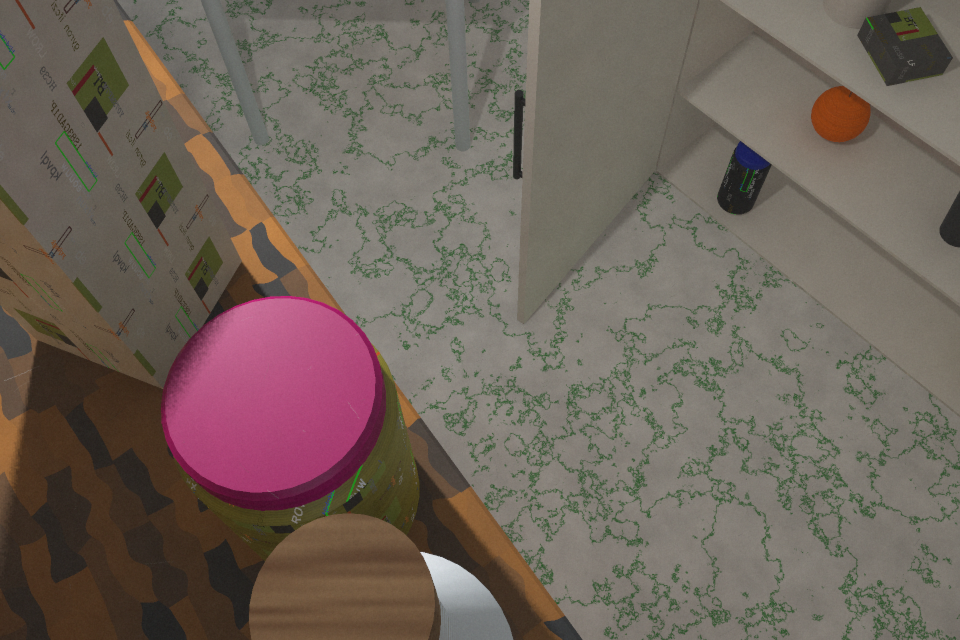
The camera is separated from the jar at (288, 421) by 28 cm.
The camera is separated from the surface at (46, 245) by 30 cm.
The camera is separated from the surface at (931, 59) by 113 cm.
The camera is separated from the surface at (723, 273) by 153 cm.
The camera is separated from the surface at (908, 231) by 130 cm.
